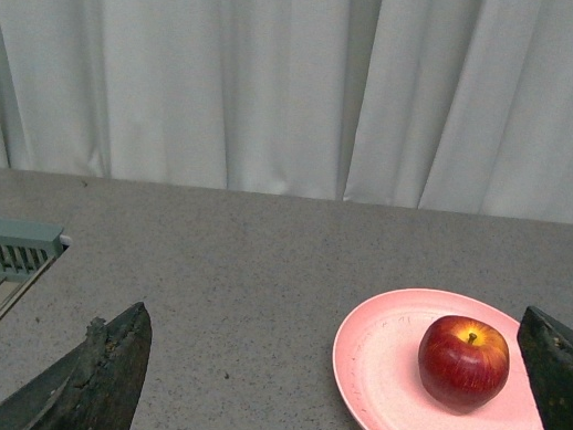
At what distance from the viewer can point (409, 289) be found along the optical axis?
510 millimetres

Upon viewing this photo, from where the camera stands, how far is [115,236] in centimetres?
62.7

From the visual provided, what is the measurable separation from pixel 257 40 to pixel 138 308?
0.613 meters

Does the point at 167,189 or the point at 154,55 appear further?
the point at 167,189

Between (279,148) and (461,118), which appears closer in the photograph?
(461,118)

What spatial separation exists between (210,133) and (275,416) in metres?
0.467

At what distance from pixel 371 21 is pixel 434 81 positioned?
124 millimetres

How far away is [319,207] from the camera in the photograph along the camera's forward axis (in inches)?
28.53

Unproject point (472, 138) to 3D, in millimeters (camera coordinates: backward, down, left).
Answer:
(-664, -114, -279)

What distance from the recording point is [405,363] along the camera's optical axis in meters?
0.443

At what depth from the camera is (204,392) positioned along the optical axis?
40.6 centimetres

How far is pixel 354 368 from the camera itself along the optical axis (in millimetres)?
431

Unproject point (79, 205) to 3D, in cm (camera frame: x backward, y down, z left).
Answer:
(-69.3, -1.5, 32.5)

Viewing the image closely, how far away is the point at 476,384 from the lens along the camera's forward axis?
14.18 inches

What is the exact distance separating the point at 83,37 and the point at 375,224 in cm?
52.8

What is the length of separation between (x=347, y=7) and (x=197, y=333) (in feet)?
1.526

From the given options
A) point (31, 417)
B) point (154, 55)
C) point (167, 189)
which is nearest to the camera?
point (31, 417)

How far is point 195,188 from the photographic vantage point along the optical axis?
759mm

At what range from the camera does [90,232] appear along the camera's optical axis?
0.630 meters

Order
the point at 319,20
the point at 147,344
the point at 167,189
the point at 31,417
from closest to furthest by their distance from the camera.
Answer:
the point at 31,417, the point at 147,344, the point at 319,20, the point at 167,189

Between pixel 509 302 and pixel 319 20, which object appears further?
pixel 319 20

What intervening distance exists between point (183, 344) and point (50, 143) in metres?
0.494

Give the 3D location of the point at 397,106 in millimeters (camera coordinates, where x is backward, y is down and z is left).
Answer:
(-657, -159, -164)
